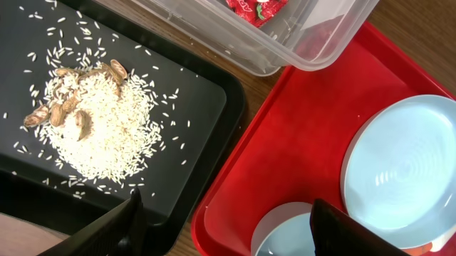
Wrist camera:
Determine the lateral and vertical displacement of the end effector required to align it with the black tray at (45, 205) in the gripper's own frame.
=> 0.167 m to the left / 0.083 m down
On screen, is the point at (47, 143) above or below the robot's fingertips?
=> Above
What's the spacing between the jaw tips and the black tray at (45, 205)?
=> 0.205 m
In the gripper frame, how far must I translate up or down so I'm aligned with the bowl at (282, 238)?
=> 0.163 m down
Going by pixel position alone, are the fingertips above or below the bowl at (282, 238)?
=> Above
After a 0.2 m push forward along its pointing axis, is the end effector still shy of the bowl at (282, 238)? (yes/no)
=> No
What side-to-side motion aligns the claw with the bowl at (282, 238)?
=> 0.064 m to the right
